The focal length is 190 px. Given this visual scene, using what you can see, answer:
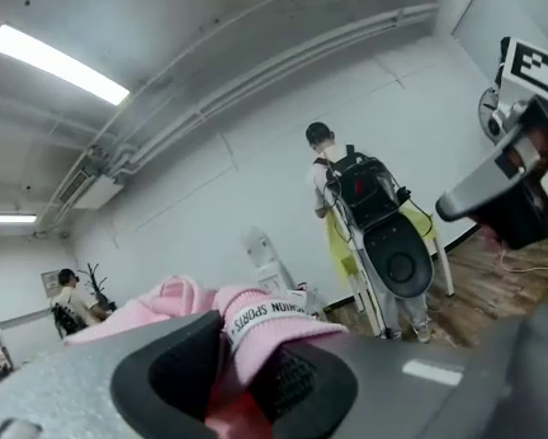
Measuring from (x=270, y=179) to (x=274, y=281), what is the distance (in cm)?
123.1

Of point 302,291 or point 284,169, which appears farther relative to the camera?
point 284,169

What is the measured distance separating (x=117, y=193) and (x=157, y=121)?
160.8cm

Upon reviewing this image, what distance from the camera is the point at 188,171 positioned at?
2.583 metres

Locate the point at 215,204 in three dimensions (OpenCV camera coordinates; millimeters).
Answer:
(-798, -203, 2518)

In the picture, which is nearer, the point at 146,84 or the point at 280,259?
the point at 146,84

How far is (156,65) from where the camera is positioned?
1821 millimetres

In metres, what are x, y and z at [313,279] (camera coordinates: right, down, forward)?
(0.500, 0.729, 2.320)

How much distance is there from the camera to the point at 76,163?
1.602 metres

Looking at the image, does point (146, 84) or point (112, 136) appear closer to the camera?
point (146, 84)

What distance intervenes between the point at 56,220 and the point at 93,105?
8.473ft

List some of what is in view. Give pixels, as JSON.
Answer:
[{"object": "cloth", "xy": [269, 326]}]

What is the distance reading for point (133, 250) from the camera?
107.66 inches

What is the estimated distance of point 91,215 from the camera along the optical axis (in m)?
2.921

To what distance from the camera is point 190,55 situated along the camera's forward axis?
184.9cm

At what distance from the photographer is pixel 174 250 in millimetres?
2610

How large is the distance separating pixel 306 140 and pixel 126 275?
373.7cm

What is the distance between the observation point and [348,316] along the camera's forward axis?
1982 mm
